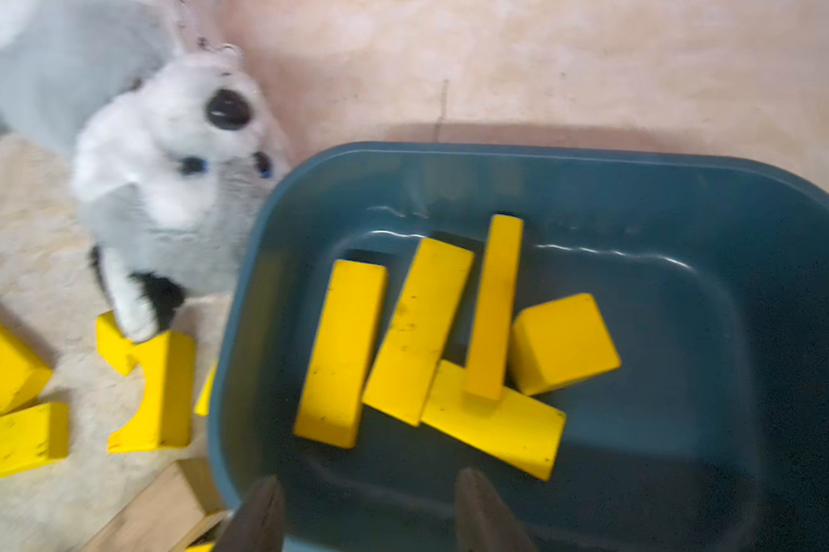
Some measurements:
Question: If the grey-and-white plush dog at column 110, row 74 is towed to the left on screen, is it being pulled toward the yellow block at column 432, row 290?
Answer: no

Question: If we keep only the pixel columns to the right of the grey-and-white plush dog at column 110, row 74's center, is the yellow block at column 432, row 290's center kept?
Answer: yes

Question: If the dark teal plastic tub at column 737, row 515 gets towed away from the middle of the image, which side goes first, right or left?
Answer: right

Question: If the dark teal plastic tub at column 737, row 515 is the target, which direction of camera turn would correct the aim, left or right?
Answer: right

